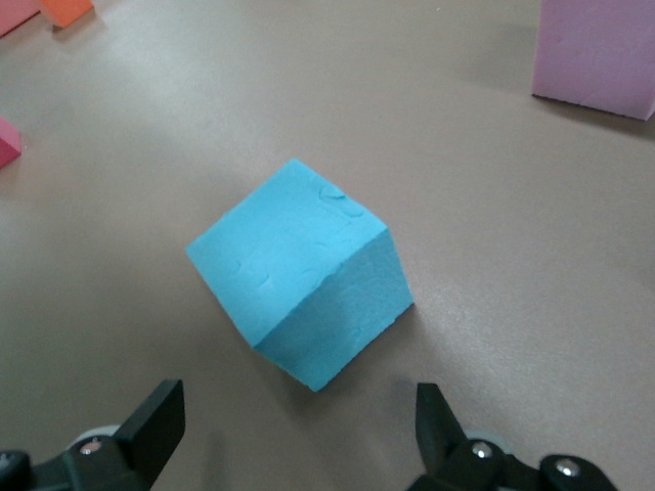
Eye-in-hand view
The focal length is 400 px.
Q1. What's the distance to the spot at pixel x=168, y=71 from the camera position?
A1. 41.3 cm

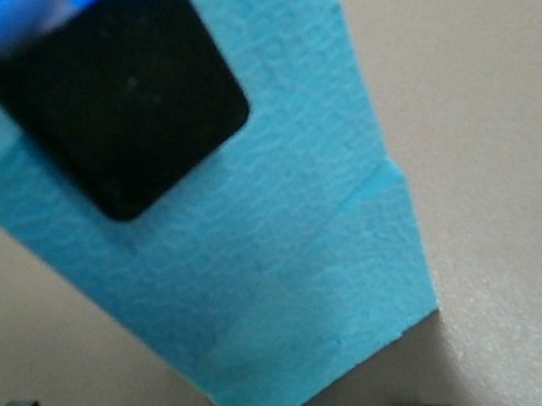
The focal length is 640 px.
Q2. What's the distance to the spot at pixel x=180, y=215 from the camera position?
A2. 10.6 cm

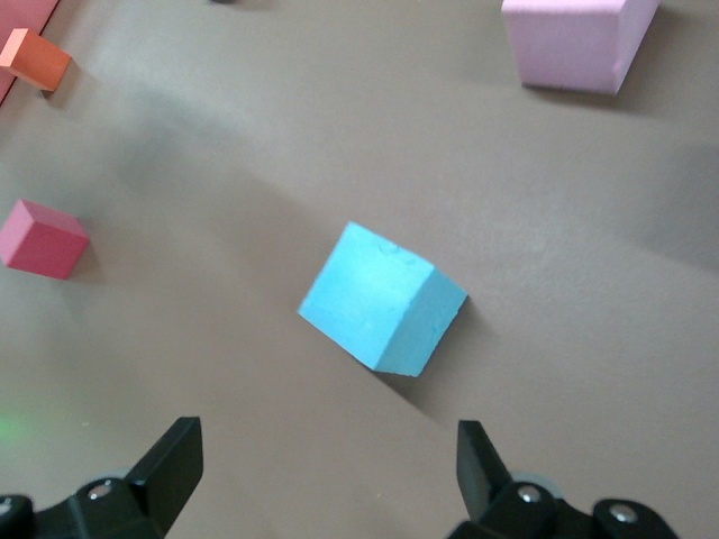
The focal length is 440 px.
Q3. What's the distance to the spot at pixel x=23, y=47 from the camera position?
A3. 64.8 cm

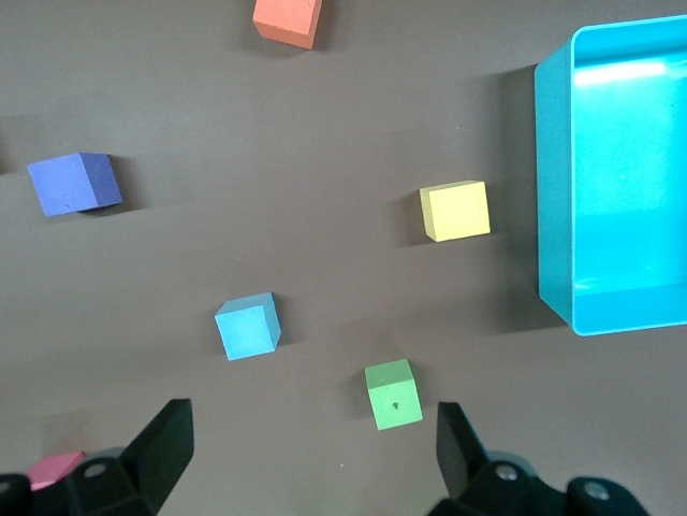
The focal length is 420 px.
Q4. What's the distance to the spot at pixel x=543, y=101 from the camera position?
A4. 48.7 cm

